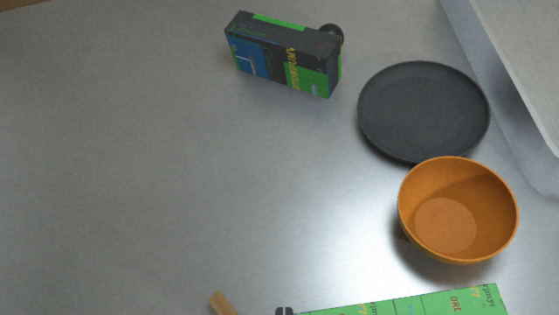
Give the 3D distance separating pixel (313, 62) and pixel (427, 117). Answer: 15 cm
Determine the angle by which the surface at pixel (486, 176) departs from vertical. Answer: 7 deg
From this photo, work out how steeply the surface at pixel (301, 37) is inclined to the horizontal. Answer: 0 deg
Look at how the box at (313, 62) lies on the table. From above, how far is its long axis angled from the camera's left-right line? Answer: 28 deg
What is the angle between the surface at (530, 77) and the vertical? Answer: 90 deg
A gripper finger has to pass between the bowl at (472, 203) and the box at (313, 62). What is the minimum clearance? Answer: 16 cm
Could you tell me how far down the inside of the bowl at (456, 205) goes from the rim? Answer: 5 cm
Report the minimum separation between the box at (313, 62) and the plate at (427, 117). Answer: 4 cm
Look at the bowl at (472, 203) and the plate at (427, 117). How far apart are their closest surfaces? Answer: 2 cm
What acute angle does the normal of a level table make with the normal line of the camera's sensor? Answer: 32 deg
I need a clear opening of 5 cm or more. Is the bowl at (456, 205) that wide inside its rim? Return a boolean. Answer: true
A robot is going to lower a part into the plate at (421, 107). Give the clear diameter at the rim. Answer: 14 cm
